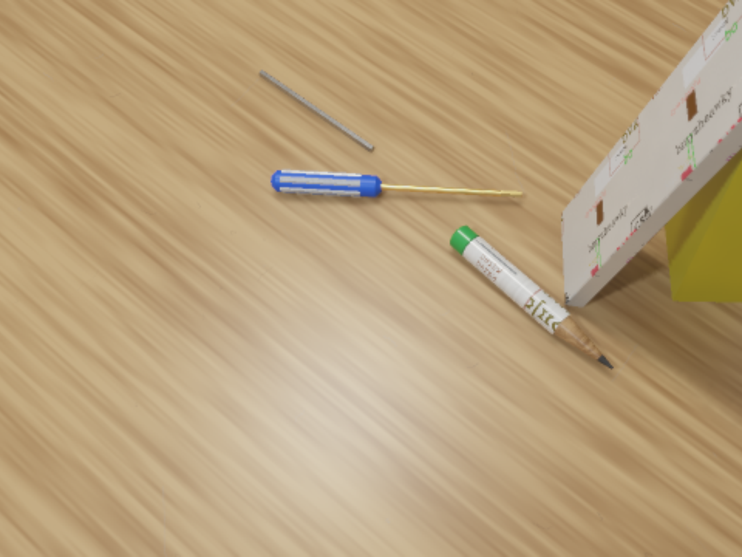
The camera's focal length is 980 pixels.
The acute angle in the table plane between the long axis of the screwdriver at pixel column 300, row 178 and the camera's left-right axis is 6 deg.
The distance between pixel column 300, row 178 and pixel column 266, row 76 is 7.3 centimetres.
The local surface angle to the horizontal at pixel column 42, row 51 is 0 deg.
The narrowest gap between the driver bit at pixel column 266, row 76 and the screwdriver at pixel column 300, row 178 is 1.7 centimetres.
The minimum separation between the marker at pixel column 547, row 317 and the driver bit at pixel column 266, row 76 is 6.6 centimetres.
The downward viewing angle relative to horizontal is 62 deg.
